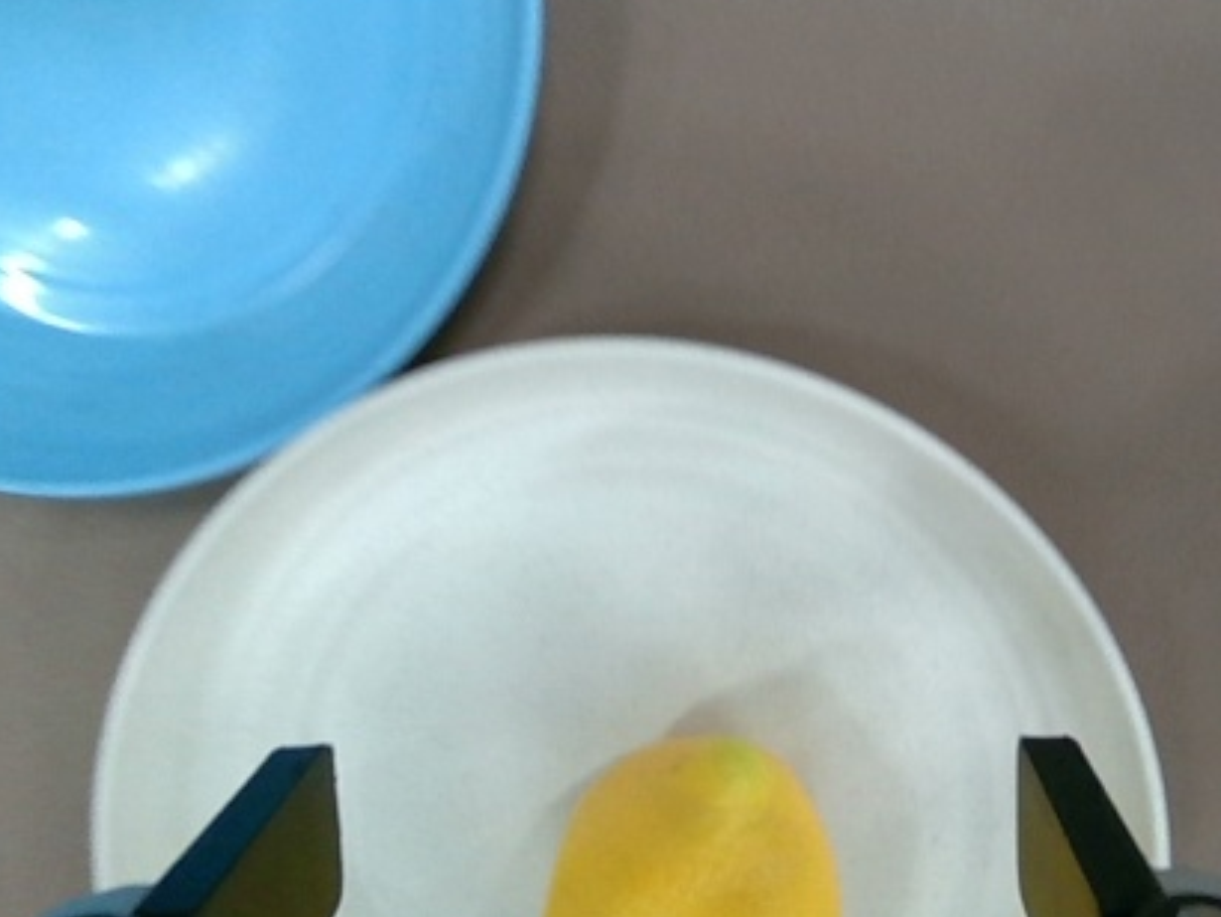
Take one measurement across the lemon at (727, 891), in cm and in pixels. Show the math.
True size: about 5.5 cm
Edge pixels: (549, 891), (838, 891)
Apparent size = 838 - 549 = 289 px
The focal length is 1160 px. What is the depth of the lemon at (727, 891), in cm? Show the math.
Depth = focal length * true size / apparent size = 1160 * 5.5 / 289 = 22.1 cm
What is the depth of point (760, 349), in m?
0.25
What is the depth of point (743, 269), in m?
0.25
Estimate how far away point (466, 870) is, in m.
0.25
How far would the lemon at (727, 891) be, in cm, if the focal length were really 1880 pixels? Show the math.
Depth = focal length * true size / apparent size = 1880 * 5.5 / 289 = 35.8 cm
